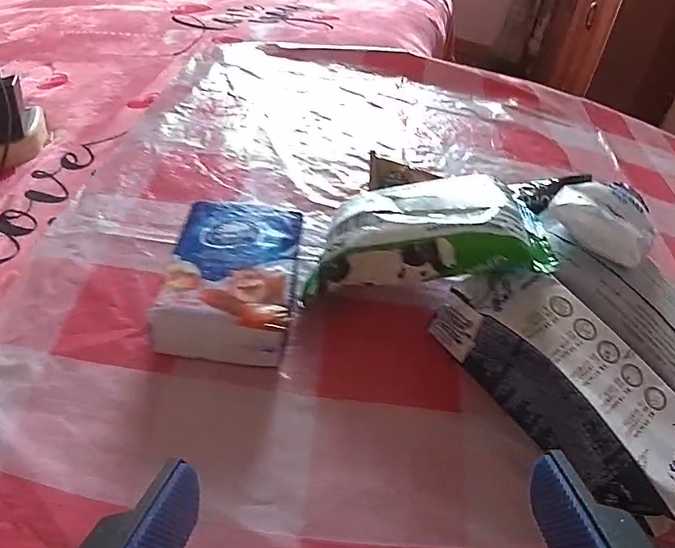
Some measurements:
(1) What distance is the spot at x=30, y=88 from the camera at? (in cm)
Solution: Depth: 61.4cm.
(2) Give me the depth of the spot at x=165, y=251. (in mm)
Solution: Looks like 234mm.
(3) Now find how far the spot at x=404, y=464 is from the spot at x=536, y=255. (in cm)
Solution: Around 9.7cm.
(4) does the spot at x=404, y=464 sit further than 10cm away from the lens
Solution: yes
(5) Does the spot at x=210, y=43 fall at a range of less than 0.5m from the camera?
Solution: no
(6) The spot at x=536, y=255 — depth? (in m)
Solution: 0.190m or so.
